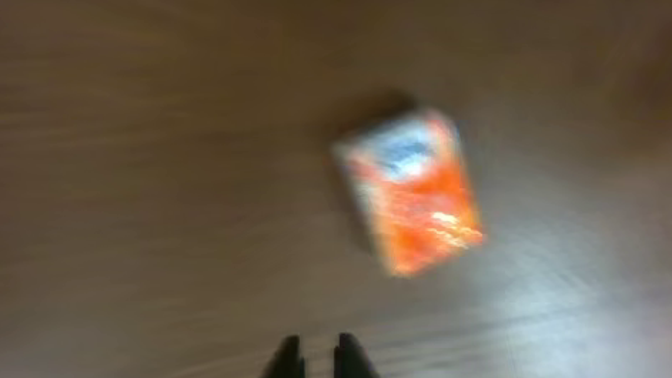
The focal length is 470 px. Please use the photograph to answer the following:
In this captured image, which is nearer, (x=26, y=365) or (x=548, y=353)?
(x=26, y=365)

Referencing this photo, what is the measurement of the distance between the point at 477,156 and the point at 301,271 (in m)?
0.125

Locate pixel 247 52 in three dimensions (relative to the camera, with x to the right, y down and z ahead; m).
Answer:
(-0.046, -0.071, 0.241)

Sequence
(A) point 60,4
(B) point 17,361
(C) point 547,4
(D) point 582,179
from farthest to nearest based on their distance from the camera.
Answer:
(D) point 582,179
(C) point 547,4
(B) point 17,361
(A) point 60,4

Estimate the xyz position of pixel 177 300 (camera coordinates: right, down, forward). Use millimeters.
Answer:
(-89, 62, 256)

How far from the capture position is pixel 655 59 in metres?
0.293

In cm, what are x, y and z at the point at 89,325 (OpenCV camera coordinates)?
(-13.5, 7.5, 24.8)

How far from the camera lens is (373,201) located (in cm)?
24.5

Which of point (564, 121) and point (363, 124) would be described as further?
point (564, 121)

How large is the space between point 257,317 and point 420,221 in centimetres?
10.9

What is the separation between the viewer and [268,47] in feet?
0.797

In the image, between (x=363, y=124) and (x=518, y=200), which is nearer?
(x=363, y=124)

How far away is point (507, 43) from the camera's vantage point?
10.65 inches

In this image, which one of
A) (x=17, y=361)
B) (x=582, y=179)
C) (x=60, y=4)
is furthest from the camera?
(x=582, y=179)

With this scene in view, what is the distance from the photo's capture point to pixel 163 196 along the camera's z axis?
245 mm

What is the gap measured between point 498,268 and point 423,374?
3.29 inches

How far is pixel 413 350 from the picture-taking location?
293 millimetres

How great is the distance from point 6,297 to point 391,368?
223 mm

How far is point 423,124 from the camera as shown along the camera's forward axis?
247mm

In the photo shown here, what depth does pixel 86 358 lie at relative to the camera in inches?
9.86

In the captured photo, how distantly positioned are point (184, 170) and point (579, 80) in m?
0.239

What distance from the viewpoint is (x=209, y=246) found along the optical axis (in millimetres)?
254

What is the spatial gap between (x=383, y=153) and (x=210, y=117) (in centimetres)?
9.2
